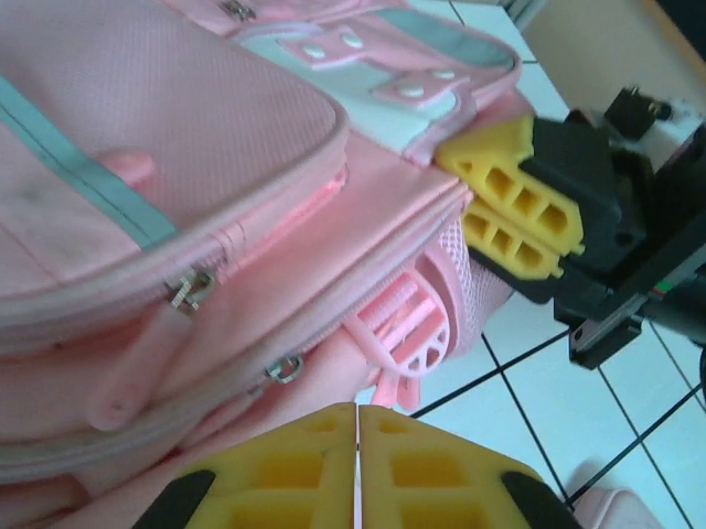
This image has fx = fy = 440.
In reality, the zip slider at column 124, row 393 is 0.4 inches wide.
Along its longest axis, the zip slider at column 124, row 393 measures 1.7 inches.
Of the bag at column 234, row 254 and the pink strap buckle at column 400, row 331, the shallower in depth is the bag.
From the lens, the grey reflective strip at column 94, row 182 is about 4.3 inches away.
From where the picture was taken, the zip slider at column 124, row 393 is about 3.9 inches away.
